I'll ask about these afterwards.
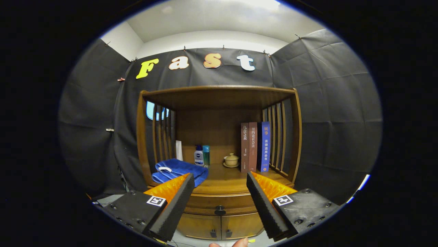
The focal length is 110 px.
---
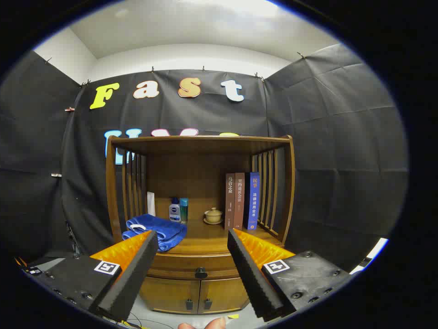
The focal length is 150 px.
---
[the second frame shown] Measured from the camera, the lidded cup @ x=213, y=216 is 62.1 centimetres away.
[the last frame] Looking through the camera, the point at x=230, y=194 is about 57.4 centimetres away.
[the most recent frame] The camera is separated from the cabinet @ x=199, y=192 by 71.7 centimetres.
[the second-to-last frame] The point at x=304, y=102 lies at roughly 74.9 centimetres from the camera.
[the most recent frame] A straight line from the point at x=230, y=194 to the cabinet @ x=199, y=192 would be 20.0 centimetres long.
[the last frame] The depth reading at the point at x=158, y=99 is 105.0 centimetres.
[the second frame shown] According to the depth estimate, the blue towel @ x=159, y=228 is 41.7 centimetres from the camera.
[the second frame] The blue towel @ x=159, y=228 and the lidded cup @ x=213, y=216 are 26.5 centimetres apart.
